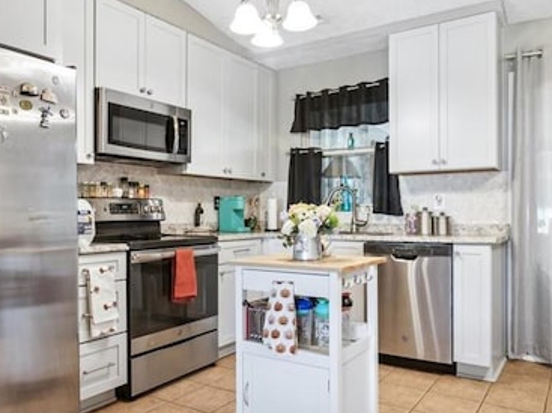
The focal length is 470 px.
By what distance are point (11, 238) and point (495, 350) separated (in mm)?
3085

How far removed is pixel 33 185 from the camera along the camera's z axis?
7.26 feet

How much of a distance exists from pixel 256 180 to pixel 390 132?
1458 mm

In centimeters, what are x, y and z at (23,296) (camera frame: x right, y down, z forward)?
(-115, 41, 216)

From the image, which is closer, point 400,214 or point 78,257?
point 78,257

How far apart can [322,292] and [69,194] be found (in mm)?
1359

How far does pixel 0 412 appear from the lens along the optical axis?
6.85ft

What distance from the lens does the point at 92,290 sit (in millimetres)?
2680

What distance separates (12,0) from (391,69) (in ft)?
8.83

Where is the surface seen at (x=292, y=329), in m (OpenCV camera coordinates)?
(0.07, 0.53, 1.98)

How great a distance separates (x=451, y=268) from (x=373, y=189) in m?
1.20

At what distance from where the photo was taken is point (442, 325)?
10.7ft

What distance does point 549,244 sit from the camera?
11.3 feet

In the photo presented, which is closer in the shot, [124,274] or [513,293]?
[124,274]

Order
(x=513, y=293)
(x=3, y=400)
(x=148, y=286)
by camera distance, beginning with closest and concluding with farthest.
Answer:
1. (x=3, y=400)
2. (x=148, y=286)
3. (x=513, y=293)

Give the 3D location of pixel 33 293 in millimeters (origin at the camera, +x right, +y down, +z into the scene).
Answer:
(-1117, 405, 2197)

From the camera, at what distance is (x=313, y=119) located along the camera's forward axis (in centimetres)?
455

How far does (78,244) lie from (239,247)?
1490mm

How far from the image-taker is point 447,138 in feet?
11.8

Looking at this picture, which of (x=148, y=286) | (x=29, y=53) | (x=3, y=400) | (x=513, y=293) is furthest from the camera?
(x=513, y=293)

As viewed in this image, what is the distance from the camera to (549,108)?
11.3ft

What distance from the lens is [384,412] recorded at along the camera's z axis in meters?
2.71

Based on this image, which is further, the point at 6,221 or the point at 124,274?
the point at 124,274
